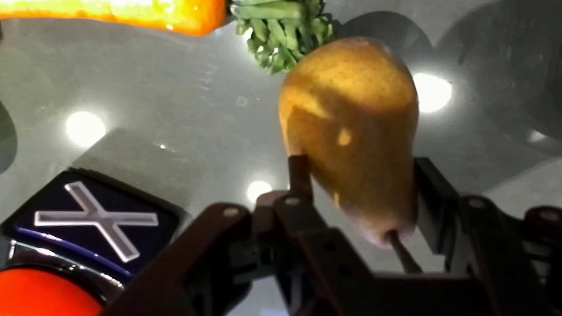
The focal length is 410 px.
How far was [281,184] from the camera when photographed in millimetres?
304

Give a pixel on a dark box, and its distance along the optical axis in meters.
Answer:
[95, 219], 0.282 meters

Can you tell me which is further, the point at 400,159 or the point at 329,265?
the point at 400,159

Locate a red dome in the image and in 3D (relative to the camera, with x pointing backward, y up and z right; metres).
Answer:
(34, 307), at (-0.249, -0.088, -0.145)

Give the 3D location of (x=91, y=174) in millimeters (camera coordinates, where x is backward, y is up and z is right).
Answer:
(-322, -13, -146)

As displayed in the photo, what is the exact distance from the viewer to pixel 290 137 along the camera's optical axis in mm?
176

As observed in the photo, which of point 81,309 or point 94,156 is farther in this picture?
point 94,156

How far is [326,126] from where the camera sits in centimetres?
15.7

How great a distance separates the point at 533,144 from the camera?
0.870 ft

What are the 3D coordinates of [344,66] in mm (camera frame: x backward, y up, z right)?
(-163, 37, 25)

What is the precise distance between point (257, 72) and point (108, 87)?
0.346ft

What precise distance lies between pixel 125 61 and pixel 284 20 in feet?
0.374

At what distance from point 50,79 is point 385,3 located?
0.228 meters

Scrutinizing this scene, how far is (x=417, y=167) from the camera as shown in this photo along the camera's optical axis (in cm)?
15.9

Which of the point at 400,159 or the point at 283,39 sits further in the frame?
the point at 283,39

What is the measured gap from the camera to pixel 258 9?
228 mm

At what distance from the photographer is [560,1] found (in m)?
0.224

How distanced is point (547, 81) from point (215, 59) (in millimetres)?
205

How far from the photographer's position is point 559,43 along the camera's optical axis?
0.234 metres
